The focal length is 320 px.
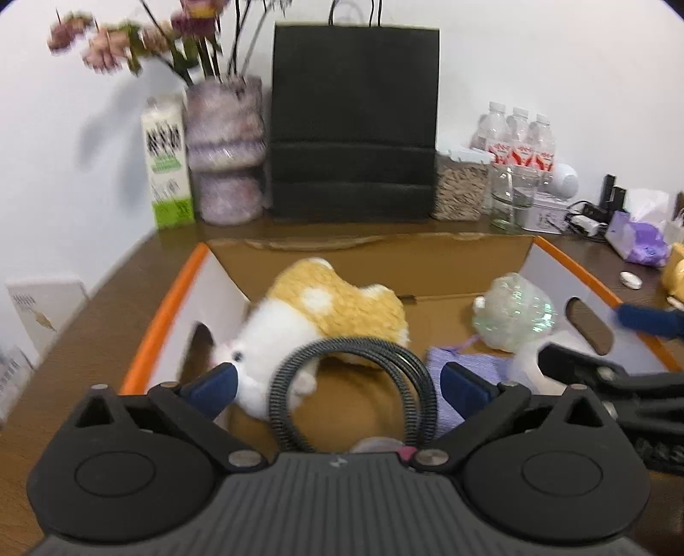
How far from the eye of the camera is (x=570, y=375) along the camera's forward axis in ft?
0.386

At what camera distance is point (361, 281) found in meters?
0.295

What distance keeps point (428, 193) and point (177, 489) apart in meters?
0.510

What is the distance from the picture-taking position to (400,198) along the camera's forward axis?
0.487 metres

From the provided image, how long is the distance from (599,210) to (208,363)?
0.843m

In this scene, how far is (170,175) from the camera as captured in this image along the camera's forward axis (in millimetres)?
458

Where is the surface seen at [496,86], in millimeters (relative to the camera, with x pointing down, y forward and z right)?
(-397, 486, 311)

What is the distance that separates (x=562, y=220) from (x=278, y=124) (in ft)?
1.763

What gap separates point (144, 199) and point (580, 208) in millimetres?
1001

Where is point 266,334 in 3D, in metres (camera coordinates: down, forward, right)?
(0.028, 0.185, -0.044)

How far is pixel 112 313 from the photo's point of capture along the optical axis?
0.933 ft

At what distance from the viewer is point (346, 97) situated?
1.351ft

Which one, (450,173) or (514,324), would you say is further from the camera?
(450,173)

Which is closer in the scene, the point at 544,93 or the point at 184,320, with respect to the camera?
the point at 184,320

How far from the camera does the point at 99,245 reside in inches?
23.77

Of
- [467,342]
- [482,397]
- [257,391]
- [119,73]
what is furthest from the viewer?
[119,73]

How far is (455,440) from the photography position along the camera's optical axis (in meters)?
0.066

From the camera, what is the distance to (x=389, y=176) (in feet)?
1.553

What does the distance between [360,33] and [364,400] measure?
1.560 feet

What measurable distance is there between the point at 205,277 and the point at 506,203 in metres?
0.490

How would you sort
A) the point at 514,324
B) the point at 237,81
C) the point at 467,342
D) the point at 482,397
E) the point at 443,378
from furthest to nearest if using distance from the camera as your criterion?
the point at 237,81 > the point at 467,342 > the point at 514,324 > the point at 443,378 > the point at 482,397

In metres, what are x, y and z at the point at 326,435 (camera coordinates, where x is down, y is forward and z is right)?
(0.091, 0.181, -0.008)

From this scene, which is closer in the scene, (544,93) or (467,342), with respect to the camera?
(467,342)
